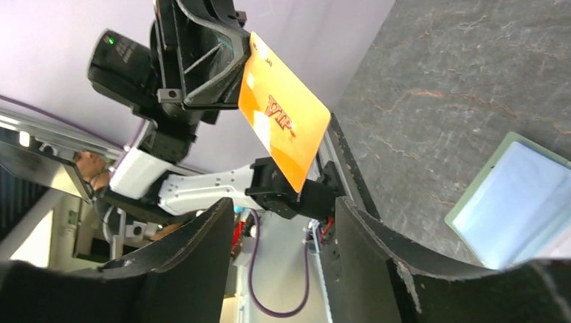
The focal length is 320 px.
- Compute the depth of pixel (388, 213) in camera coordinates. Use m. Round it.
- Close to 0.41 metres.
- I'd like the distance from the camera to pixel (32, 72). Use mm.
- 695 millimetres or so.
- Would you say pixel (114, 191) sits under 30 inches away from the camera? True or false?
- true
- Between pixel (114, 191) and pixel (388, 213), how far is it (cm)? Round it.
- roughly 43 centimetres
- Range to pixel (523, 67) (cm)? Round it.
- Pixel (523, 67) sits about 30 centimetres away.
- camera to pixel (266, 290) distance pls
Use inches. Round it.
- 29 inches or so.
